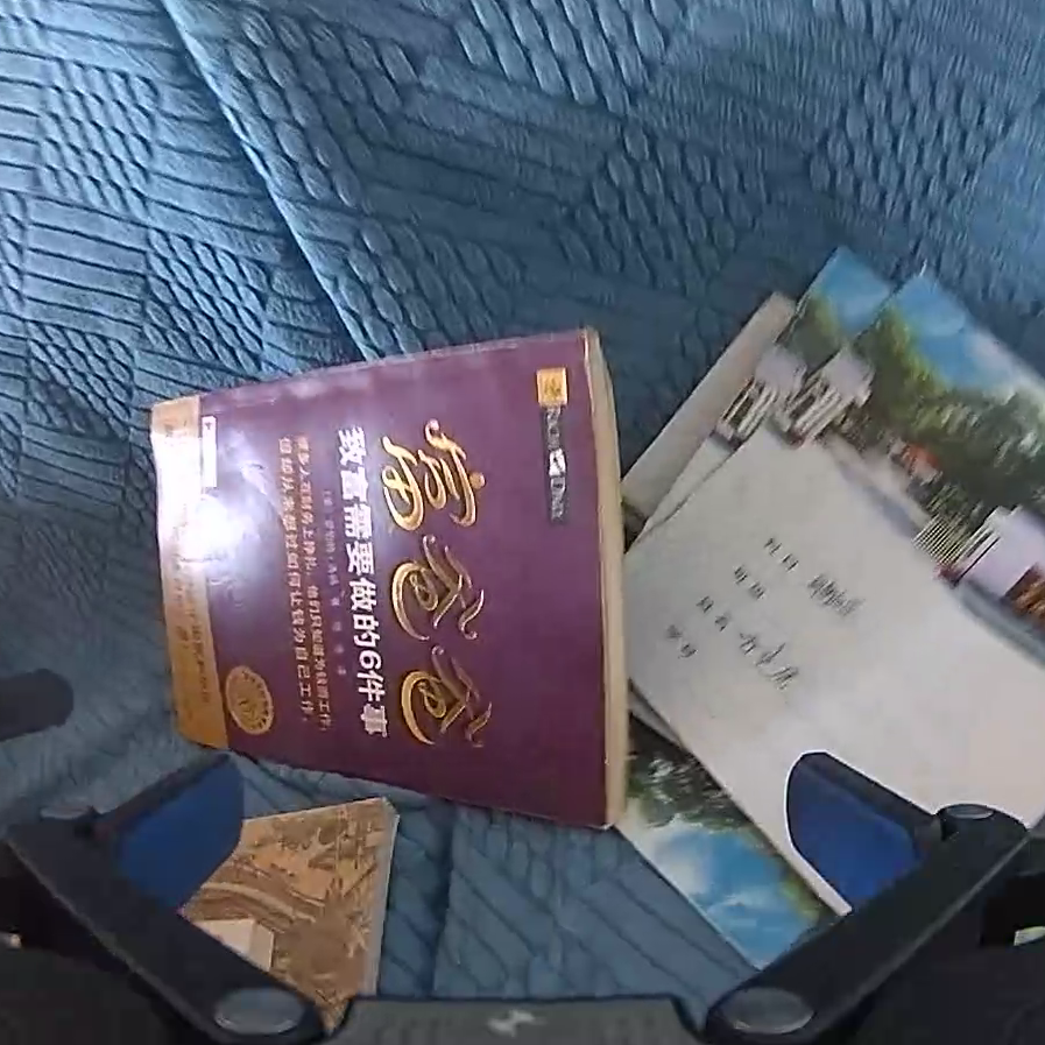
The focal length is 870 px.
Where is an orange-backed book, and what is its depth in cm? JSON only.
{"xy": [388, 546], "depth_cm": 28.1}
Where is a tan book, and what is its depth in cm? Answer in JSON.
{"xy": [298, 899], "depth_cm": 27.1}
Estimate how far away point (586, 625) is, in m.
0.253
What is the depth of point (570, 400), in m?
0.243
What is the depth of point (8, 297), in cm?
32.3
